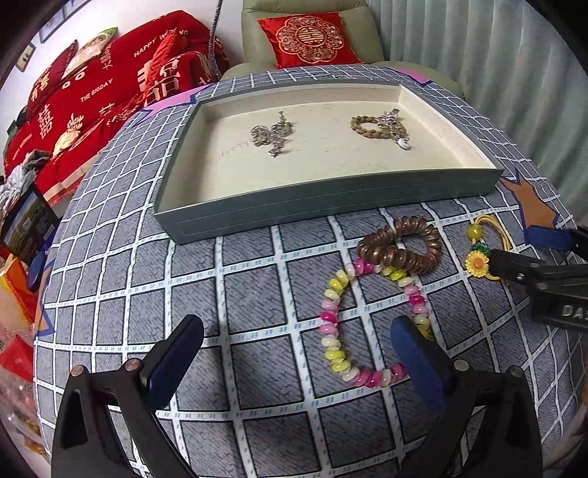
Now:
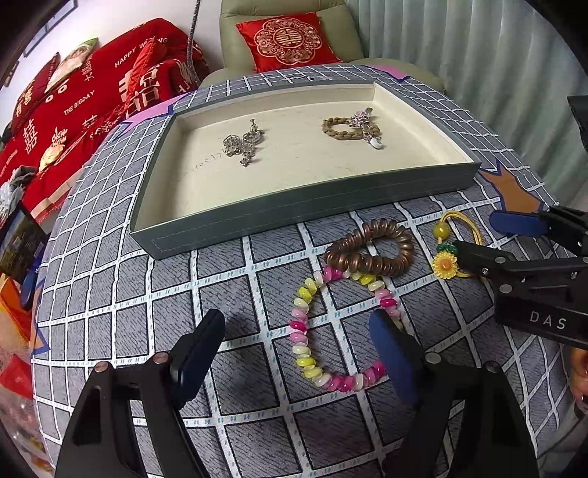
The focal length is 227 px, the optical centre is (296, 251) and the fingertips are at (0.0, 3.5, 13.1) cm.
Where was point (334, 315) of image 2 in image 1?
[364, 309]
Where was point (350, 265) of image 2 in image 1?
[383, 259]
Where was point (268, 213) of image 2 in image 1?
[298, 203]
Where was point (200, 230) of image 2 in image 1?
[227, 216]
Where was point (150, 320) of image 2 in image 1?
[168, 307]
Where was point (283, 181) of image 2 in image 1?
[313, 173]
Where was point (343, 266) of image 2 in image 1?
[377, 259]
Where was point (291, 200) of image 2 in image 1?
[322, 192]
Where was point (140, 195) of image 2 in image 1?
[165, 178]
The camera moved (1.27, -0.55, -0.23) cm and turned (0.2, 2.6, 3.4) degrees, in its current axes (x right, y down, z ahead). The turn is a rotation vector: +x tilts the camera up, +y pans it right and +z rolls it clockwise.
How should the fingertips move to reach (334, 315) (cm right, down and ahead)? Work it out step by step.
In image 1: (364, 309)
Lens distortion: too large to triangulate
Depth ~ 12.3 cm
Right of the camera = (x - centre x) * depth / focal length = (334 - 296) * 12.3 / 227 = 2.1 cm
Down from the camera = (y - centre y) * depth / focal length = (315 - 251) * 12.3 / 227 = 3.5 cm
Offset = (right, down, depth) - fingertips = (2.1, 3.5, 12.3) - (0.0, 3.5, 13.1) = (2.1, 0.0, -0.8) cm
If I closed now, would that point be between the fingertips? maybe
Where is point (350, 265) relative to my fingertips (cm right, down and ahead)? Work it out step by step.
In image 1: (383, 259)
Lens distortion: too large to triangulate
Depth ~ 12.6 cm
Right of the camera = (x - centre x) * depth / focal length = (350 - 296) * 12.6 / 227 = 3.0 cm
Down from the camera = (y - centre y) * depth / focal length = (265 - 251) * 12.6 / 227 = 0.8 cm
Offset = (right, down, depth) - fingertips = (3.0, 0.8, 12.6) - (0.0, 3.5, 13.1) = (3.0, -2.7, -0.5) cm
If I closed now, would that point be between the fingertips? no
